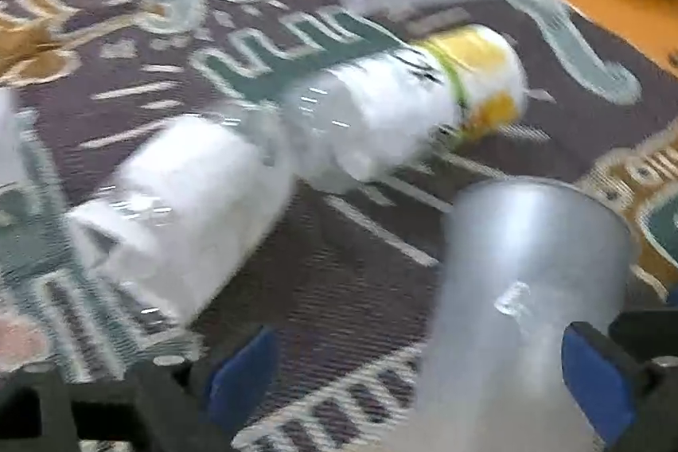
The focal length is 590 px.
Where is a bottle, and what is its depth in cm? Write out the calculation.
Position in the image: (368, 117)
Opposite edges: (382, 53), (423, 154)
Apparent size = √((423 - 382)² + (154 - 53)²) = 109 px
True size ≈ 5.8 cm
Distance = focal length × true size / apparent size = 590 × 5.8 / 109 = 31.4 cm
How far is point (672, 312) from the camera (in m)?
0.168
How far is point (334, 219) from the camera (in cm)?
30.8
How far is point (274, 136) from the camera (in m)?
0.274
